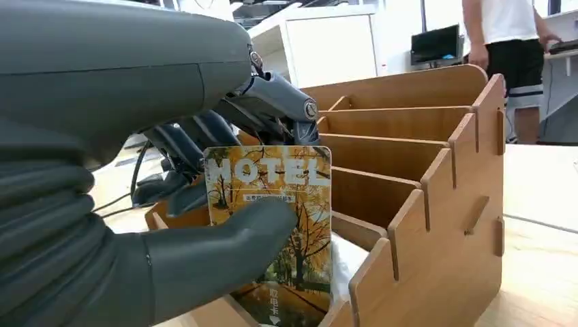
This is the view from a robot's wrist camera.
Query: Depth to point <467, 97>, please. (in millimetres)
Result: 162 mm
